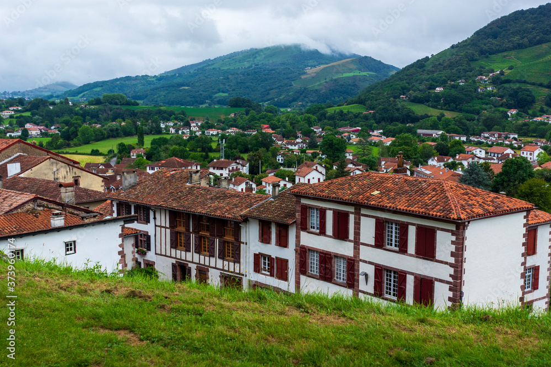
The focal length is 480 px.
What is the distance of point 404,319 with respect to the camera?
844cm

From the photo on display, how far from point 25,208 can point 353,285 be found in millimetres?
13701

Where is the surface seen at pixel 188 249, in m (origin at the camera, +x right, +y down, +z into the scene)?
(-4.92, 3.72, 26.85)

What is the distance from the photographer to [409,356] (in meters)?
7.02

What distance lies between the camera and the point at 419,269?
1787cm

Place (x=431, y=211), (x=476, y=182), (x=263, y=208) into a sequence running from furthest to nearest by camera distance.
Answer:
(x=476, y=182)
(x=263, y=208)
(x=431, y=211)

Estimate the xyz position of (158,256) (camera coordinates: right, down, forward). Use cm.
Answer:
(-694, 430, 2822)

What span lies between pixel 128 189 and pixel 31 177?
24.1 ft

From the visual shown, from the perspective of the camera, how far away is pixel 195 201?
26819 mm

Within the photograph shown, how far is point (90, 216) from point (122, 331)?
39.4 feet

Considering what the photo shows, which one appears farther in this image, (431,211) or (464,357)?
(431,211)

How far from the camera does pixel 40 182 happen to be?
1224 inches

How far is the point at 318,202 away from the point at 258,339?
1400cm

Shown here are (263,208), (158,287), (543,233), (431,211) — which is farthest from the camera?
(263,208)

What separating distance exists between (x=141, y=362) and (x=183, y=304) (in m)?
2.37

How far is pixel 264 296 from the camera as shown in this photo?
9.96m

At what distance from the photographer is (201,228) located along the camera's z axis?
26.2 m

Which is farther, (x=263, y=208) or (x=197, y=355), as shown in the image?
(x=263, y=208)

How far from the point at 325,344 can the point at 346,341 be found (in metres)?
0.34

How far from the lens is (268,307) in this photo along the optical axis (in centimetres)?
915

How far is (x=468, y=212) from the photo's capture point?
16884 millimetres

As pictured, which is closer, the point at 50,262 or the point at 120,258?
the point at 50,262

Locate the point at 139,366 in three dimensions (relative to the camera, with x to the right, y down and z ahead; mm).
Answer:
(-1919, 2581, 6724)
